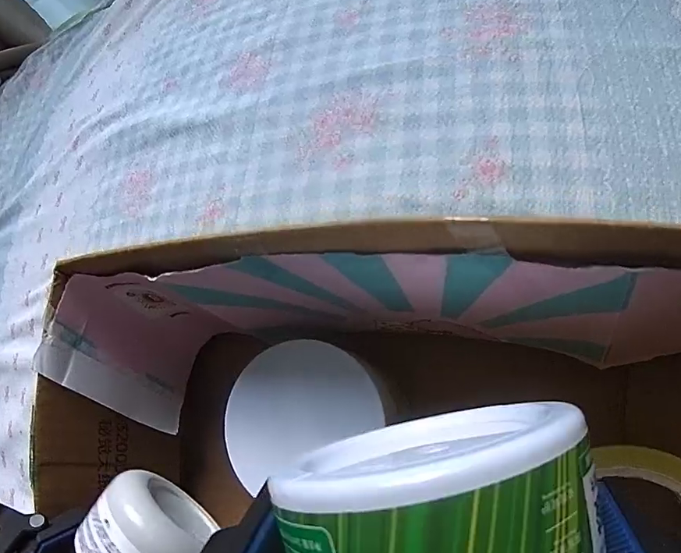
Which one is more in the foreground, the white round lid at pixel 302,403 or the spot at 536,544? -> spot at 536,544
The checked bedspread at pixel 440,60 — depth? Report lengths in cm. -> 25.0
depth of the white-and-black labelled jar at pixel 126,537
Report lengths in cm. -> 12.6
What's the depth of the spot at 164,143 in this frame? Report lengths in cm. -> 33.7
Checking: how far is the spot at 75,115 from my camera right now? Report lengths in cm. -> 44.8
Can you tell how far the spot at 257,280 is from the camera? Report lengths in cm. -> 16.0
